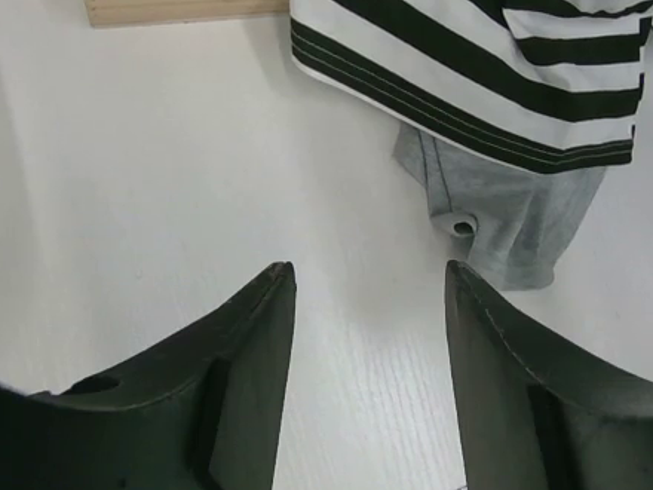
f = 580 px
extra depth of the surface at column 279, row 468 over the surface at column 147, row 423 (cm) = 26
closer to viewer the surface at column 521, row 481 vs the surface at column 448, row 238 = surface at column 521, row 481
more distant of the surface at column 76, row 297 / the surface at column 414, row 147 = surface at column 414, row 147
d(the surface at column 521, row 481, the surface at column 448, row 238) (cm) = 29
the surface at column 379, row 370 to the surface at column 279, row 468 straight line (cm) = 7
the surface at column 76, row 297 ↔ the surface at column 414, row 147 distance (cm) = 21
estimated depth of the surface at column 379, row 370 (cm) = 34
